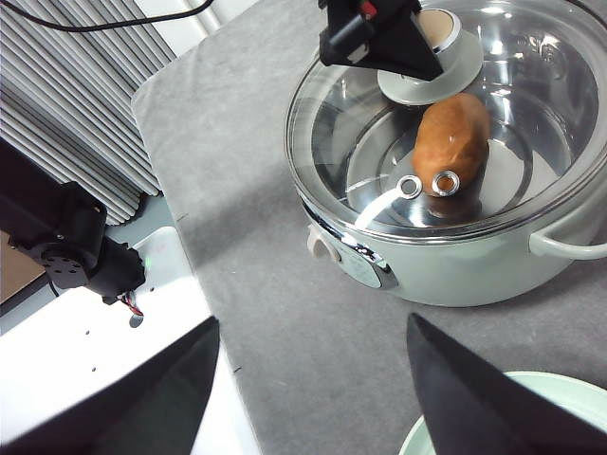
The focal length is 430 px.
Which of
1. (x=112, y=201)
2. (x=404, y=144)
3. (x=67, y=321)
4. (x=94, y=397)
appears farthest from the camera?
(x=112, y=201)

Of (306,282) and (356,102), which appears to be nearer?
(356,102)

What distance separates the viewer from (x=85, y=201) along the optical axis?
442mm

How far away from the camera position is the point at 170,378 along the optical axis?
0.089 metres

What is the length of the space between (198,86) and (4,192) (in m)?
0.380

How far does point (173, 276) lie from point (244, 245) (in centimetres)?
9.6

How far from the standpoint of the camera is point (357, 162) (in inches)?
16.90

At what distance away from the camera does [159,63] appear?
1.414m

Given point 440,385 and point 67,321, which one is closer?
point 440,385

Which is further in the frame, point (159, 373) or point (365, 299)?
point (365, 299)

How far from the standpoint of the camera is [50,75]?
1286mm

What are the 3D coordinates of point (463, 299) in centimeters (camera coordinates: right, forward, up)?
(11.6, 33.0, -5.6)

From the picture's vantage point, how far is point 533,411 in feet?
0.249

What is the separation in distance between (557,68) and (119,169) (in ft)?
5.202

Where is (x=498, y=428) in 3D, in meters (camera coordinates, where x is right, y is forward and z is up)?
(0.032, 0.074, -0.035)

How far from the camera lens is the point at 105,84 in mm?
1382

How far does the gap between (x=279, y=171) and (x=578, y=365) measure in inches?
14.24

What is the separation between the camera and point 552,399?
1.003 ft

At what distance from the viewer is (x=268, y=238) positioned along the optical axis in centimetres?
48.6

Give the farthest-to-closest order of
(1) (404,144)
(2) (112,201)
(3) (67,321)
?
(2) (112,201) > (3) (67,321) > (1) (404,144)

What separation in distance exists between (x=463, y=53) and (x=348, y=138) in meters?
0.161

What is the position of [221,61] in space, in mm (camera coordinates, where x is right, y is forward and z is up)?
(-145, 692, 266)

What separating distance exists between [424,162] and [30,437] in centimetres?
32.0
